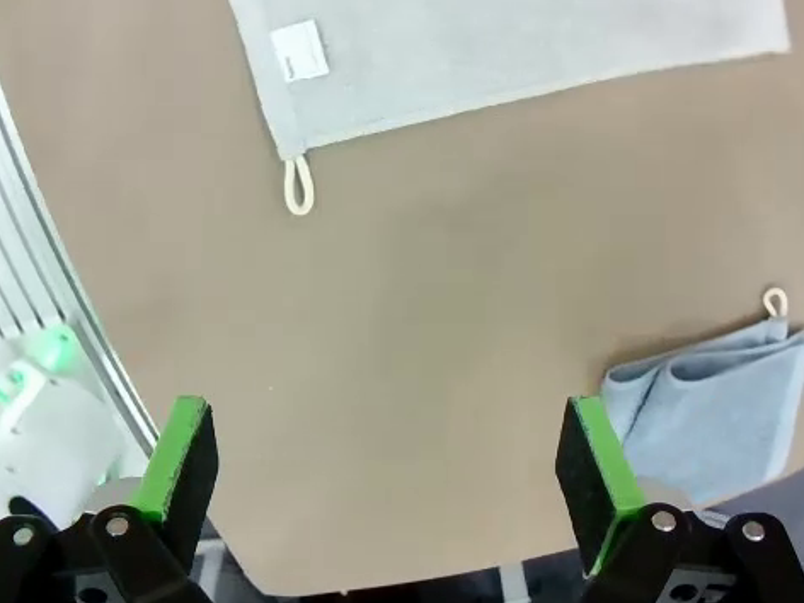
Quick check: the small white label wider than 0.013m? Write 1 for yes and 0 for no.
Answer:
1
